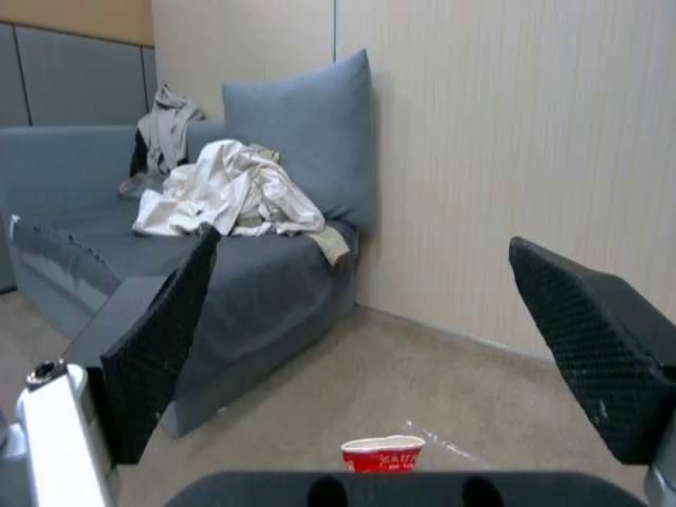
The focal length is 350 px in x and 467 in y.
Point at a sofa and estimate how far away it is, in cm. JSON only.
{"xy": [267, 282], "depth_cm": 87.6}
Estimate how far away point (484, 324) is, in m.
1.07
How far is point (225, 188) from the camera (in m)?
1.05
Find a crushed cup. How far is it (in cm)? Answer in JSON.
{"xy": [382, 453], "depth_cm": 62.6}
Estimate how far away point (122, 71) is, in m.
1.76
